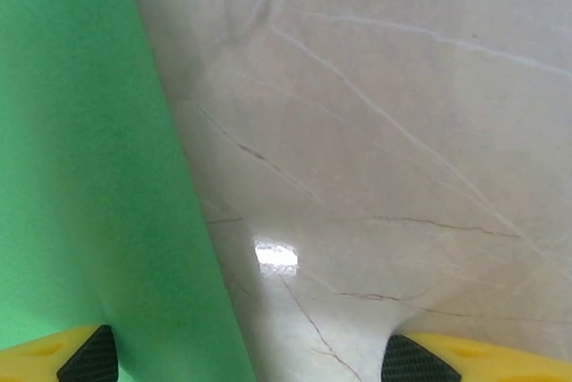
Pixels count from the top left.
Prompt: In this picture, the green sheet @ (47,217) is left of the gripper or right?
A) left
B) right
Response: A

